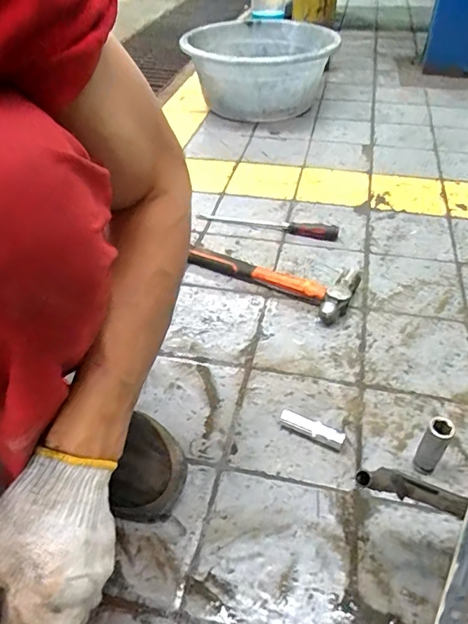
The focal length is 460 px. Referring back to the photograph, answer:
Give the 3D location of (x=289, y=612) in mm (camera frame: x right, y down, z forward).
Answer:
(52, 280, 431)

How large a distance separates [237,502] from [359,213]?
652 mm

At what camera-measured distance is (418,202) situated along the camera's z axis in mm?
973

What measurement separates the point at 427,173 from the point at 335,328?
0.629 meters

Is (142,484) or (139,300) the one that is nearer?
(139,300)

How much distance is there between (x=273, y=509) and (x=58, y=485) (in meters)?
0.259

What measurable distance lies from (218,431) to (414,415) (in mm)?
248

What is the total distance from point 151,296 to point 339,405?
33.6 cm

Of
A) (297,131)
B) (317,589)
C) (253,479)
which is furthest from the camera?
(297,131)

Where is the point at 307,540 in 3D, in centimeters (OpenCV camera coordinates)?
(7.6, 23.5, 47.6)

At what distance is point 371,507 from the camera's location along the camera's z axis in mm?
502

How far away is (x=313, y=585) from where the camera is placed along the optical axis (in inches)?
17.59

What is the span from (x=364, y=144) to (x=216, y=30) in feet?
2.398

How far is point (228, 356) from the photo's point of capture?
0.664 m

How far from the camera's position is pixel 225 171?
1.104 metres

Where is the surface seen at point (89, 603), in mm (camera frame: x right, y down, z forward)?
(-102, 206, 327)

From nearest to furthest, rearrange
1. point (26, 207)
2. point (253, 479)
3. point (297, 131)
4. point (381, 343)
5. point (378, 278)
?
point (26, 207) → point (253, 479) → point (381, 343) → point (378, 278) → point (297, 131)

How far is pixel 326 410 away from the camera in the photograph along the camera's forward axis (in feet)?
1.952

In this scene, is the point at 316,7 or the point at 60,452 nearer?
the point at 60,452

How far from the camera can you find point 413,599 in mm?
436

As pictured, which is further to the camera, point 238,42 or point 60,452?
point 238,42

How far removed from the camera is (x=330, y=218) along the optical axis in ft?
3.013

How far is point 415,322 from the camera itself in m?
0.704
